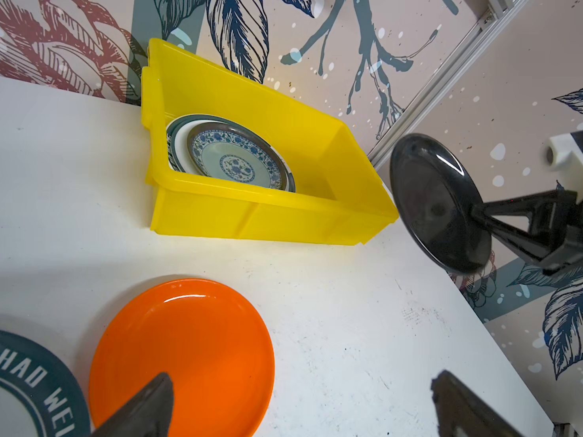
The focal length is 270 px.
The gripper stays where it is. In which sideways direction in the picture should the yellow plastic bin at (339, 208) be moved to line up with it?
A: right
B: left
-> B
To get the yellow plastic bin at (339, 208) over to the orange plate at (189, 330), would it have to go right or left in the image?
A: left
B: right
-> A
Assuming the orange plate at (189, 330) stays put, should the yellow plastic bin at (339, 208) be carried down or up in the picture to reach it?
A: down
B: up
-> A
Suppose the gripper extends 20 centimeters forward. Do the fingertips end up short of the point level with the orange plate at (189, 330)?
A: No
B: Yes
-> A
